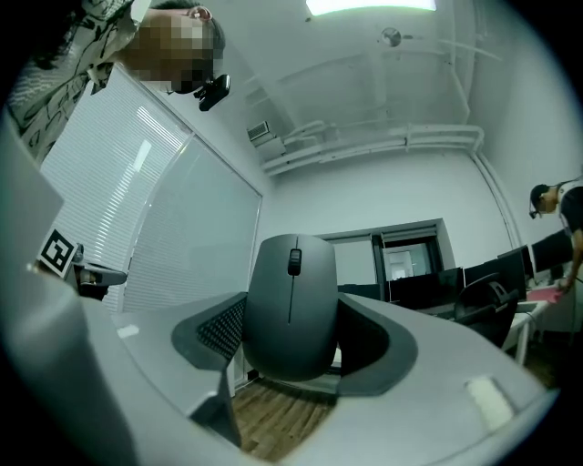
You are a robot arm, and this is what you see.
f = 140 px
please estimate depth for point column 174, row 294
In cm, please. Its depth is about 77.8 cm.
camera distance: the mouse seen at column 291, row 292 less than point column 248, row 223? yes
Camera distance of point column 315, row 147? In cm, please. Point column 315, row 147 sits about 159.2 cm away.
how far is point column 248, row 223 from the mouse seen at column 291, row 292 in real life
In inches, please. Around 64.0 in.
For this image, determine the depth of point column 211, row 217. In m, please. 1.179 m from the camera.
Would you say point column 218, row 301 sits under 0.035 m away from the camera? no
